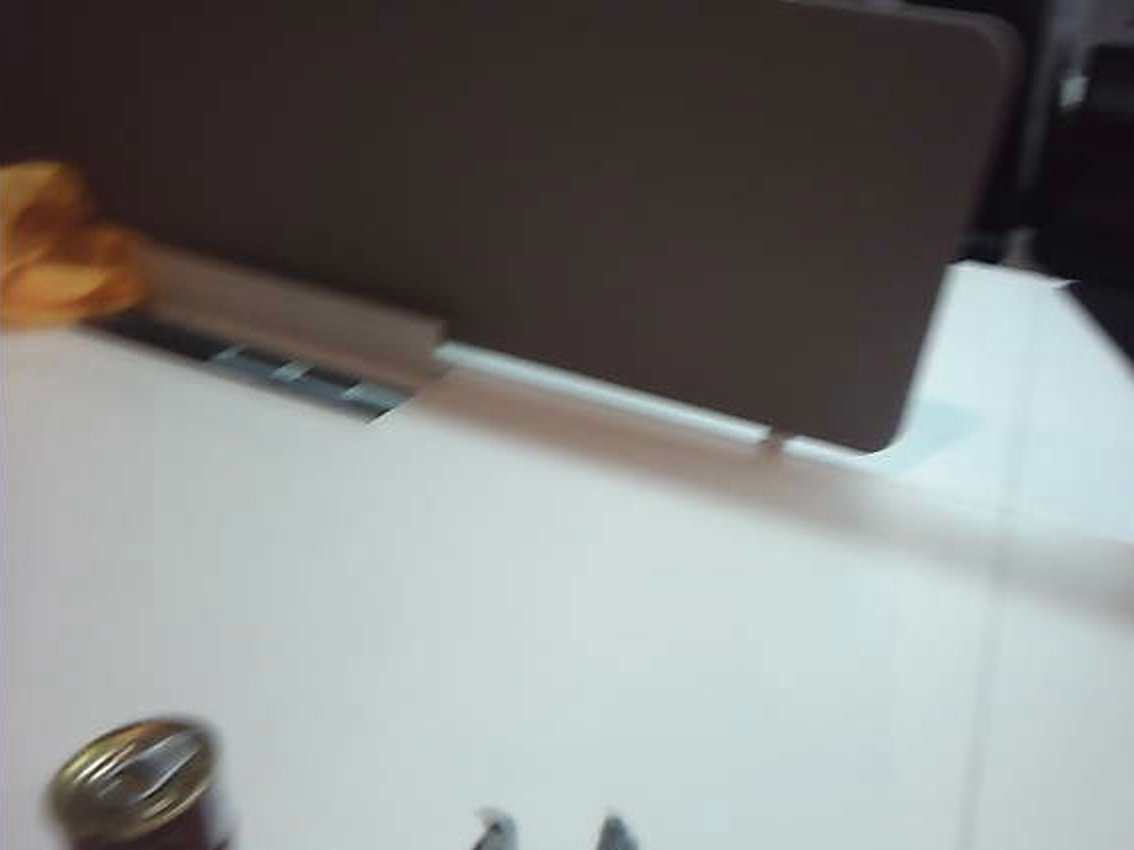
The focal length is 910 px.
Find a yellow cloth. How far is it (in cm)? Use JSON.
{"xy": [67, 269], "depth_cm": 88.9}
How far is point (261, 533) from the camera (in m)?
0.623
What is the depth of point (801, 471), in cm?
77.2
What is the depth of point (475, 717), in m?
0.500
